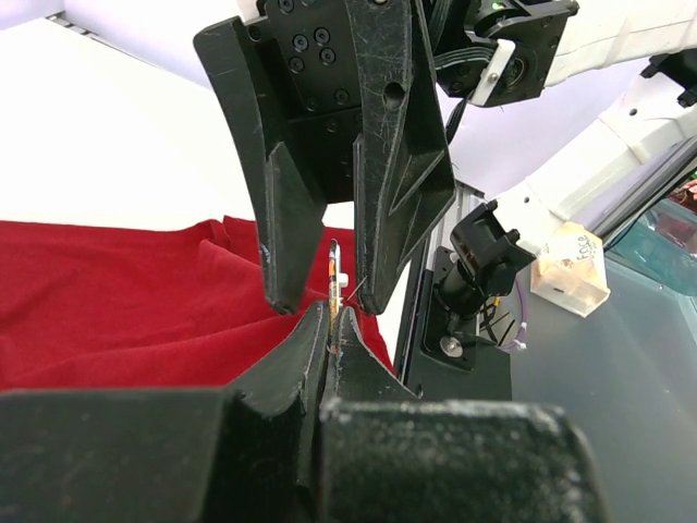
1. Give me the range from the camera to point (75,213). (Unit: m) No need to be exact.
0.47 m
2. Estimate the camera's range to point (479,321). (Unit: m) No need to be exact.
0.58 m
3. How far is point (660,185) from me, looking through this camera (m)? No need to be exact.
0.67 m
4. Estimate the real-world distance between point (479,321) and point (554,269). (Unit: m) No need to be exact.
0.16 m
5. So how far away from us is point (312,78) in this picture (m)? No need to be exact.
0.18 m
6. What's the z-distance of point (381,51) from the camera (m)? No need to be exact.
0.15 m
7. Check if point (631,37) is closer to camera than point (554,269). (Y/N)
Y
